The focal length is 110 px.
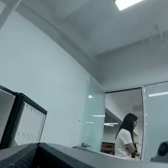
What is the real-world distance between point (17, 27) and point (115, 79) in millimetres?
2497

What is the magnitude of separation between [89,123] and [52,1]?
233.3 centimetres

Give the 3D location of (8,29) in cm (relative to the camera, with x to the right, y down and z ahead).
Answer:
(-87.7, -70.6, 112.2)

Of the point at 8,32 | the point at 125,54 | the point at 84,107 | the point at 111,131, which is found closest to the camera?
the point at 8,32

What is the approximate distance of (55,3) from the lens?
1731 mm

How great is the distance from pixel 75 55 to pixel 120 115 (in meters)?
3.046

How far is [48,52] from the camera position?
5.489 feet

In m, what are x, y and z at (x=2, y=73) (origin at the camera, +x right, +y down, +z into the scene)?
(-0.816, -0.113, 0.974)

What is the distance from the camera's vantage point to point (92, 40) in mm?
2847

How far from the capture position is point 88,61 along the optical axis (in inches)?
113.13

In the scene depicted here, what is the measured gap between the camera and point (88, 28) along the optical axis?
98.16 inches

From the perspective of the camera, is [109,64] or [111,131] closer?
[109,64]

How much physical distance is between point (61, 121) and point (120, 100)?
8.230 feet

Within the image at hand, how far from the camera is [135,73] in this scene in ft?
9.475

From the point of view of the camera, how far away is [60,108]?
1662mm

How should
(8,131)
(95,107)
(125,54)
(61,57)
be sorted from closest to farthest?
(8,131), (61,57), (95,107), (125,54)

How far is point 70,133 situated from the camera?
5.767 feet

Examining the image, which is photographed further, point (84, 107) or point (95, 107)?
point (95, 107)

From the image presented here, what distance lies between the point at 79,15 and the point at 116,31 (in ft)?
2.882

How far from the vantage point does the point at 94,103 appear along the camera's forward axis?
8.486 ft

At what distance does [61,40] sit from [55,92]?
102.4 centimetres

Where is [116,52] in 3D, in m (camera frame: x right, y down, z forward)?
(0.898, -0.817, 3.264)

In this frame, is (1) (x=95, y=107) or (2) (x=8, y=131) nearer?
(2) (x=8, y=131)
